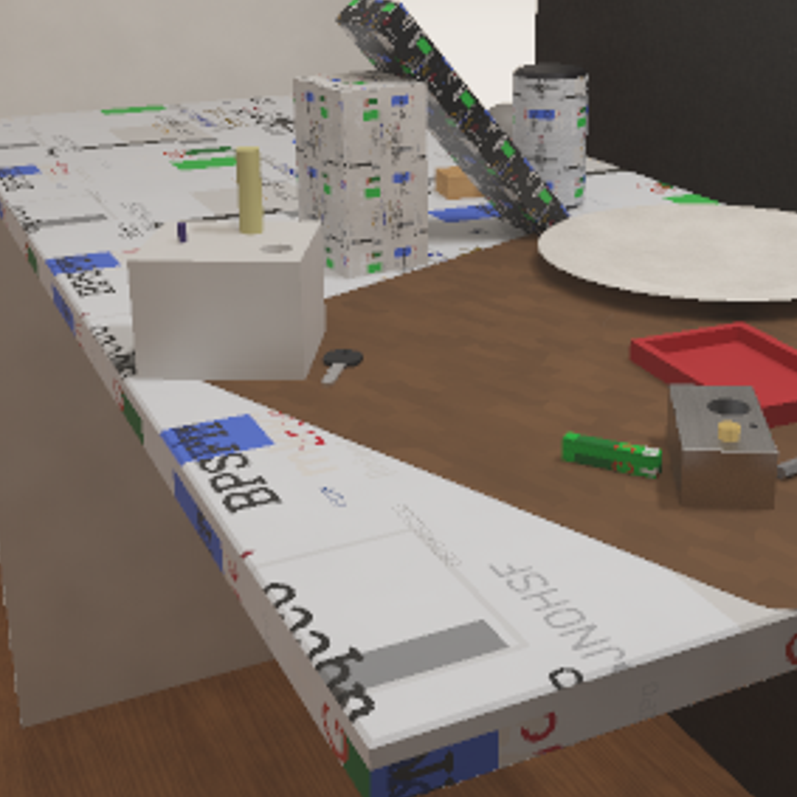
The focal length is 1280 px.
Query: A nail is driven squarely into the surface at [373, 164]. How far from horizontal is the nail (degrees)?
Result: 0
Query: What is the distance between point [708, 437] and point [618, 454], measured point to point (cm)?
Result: 5.0
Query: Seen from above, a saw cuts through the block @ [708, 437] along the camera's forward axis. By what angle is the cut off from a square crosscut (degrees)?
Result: 83
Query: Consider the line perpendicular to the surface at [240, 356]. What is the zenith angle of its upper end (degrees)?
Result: 90
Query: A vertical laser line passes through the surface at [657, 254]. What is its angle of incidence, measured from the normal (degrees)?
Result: 0
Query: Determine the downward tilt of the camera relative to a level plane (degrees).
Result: 23
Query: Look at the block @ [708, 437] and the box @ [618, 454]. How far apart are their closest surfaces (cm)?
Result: 0.6
